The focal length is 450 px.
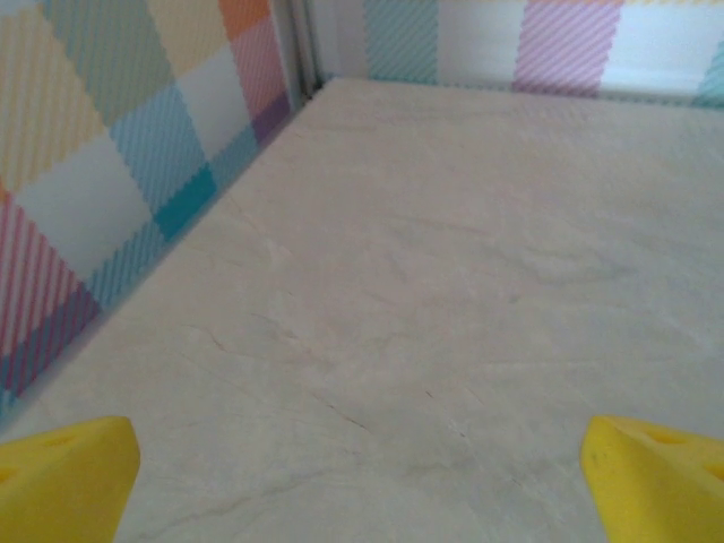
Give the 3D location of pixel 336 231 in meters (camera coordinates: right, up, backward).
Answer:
(-0.015, 0.032, -0.345)

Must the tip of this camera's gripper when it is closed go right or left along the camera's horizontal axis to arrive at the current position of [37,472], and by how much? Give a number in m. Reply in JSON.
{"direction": "left", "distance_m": 0.049}

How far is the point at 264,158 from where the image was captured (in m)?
0.425

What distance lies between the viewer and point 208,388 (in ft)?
0.854

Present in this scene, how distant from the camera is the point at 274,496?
216 mm

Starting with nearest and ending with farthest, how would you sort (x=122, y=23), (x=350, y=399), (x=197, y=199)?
(x=350, y=399)
(x=122, y=23)
(x=197, y=199)

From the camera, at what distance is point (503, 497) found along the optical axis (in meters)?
0.206

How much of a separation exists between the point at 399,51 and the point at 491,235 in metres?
0.307

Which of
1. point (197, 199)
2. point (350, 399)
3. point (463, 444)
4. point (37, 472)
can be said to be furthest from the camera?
point (197, 199)

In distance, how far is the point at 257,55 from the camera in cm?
49.6

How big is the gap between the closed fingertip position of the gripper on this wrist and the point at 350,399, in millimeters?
158

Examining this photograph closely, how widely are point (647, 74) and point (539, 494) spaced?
0.434m

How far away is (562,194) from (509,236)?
0.069m

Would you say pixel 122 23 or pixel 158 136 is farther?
pixel 158 136

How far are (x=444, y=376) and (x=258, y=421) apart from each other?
10.6cm

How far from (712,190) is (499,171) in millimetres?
157

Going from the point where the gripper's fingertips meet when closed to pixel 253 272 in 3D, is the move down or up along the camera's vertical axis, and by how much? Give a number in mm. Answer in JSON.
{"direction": "up", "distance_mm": 36}

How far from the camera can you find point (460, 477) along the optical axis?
21.3cm

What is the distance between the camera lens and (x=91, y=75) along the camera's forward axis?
0.320 m

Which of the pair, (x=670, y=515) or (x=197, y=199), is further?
(x=197, y=199)

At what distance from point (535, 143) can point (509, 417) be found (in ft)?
0.890

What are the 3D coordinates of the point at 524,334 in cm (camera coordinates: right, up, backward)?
(10.1, -3.7, -26.5)

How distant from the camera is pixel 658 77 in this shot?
0.437 m

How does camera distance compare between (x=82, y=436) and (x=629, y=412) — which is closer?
(x=82, y=436)

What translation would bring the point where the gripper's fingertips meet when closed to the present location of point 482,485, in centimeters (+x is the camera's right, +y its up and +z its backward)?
(6.0, -6.6, -11.7)

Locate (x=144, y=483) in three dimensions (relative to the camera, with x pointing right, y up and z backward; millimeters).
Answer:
(-108, -108, -226)

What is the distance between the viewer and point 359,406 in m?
0.244
